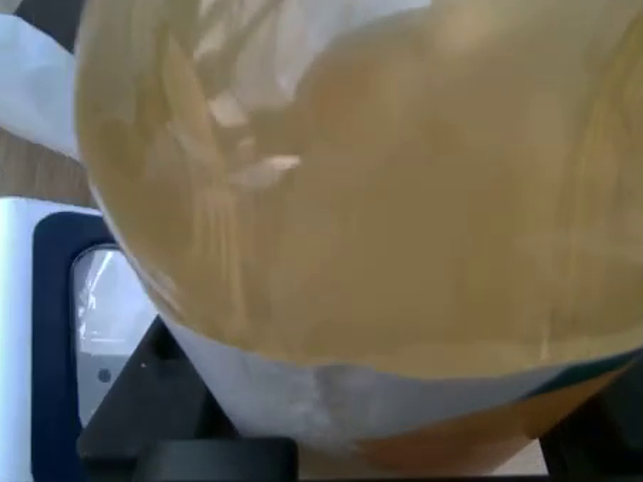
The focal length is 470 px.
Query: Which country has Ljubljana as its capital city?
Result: Slovenia
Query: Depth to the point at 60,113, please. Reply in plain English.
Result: From the lens, the point at 60,113 is about 17.1cm away.
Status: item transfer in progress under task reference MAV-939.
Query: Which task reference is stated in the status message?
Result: The stated task reference is MAV-939.
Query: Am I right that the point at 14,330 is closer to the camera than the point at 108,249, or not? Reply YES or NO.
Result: YES.
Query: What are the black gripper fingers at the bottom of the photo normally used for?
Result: They are normally used for grasping and holding objects.
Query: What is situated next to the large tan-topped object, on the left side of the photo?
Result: A white object with a dark blue border
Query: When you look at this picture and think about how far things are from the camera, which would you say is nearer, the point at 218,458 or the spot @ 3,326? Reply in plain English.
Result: Checking the point at 218,458 against the spot @ 3,326, the one with less depth is the point at 218,458.
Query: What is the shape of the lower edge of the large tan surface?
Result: Curved and rounded
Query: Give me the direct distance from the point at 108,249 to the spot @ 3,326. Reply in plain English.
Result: Going straight from the point at 108,249 to the spot @ 3,326 covers 4.1cm.
